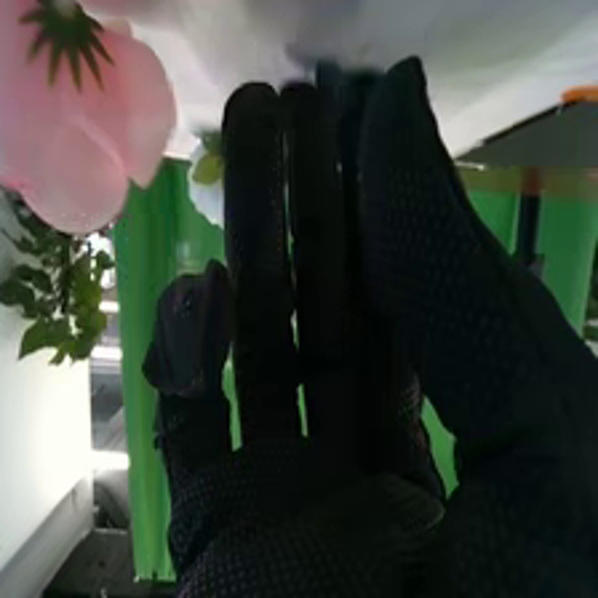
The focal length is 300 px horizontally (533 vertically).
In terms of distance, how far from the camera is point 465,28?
90 millimetres

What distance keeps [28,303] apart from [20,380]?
366 mm

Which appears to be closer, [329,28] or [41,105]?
[41,105]

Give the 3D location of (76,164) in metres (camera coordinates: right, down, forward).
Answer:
(-0.054, -0.018, 0.072)

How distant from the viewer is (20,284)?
86.17 inches

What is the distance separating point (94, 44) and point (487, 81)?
13.4cm

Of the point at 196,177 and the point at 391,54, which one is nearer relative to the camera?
the point at 391,54

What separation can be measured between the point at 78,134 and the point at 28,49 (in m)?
0.015

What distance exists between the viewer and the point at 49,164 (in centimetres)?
7.0

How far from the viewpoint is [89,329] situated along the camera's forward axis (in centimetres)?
242.2

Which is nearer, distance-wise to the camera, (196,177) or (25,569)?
(196,177)

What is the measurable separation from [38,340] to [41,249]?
0.387 metres

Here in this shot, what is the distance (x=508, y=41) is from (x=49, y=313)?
299.3cm

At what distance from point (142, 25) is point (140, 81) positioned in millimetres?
25

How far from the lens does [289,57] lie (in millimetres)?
113

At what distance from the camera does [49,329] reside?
2289 millimetres

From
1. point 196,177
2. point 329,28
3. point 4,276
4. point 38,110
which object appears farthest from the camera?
point 4,276

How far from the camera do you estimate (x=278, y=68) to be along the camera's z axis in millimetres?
122

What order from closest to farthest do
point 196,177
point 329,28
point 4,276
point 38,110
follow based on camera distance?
point 38,110, point 329,28, point 196,177, point 4,276

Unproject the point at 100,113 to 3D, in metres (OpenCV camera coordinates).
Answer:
(-0.051, -0.026, 0.075)

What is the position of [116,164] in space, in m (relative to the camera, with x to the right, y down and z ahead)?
(-0.048, -0.019, 0.077)

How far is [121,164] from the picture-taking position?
78 millimetres

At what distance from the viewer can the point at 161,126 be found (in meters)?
0.086
